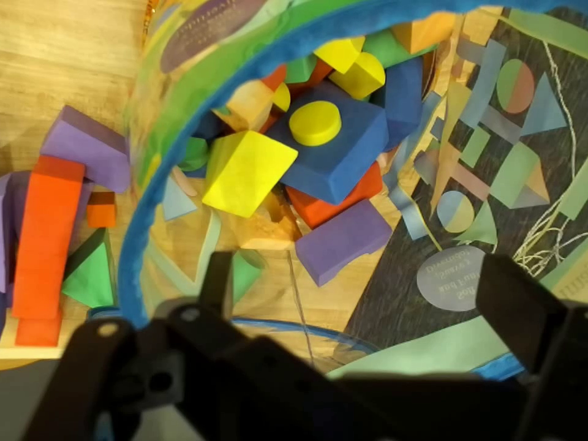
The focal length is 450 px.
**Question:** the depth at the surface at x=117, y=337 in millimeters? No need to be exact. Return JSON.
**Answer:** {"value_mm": 101}

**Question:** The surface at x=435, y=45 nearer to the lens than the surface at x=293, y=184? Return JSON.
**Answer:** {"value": false}

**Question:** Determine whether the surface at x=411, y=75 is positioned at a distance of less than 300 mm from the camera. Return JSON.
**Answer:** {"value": false}

